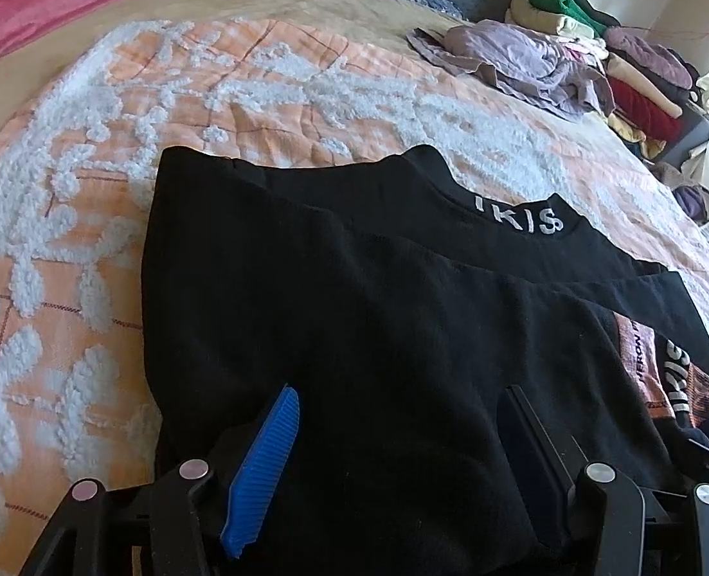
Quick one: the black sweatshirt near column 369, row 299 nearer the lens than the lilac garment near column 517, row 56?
yes
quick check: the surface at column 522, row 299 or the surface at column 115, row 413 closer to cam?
The surface at column 115, row 413 is nearer the lens.
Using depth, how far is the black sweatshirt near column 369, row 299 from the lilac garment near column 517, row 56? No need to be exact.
roughly 73 centimeters
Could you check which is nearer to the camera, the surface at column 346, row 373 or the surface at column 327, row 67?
The surface at column 346, row 373 is nearer.
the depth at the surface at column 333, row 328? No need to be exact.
The surface at column 333, row 328 sits about 13 centimeters away.
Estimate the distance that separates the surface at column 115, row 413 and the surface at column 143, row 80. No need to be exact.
Straight line: 26 centimeters.
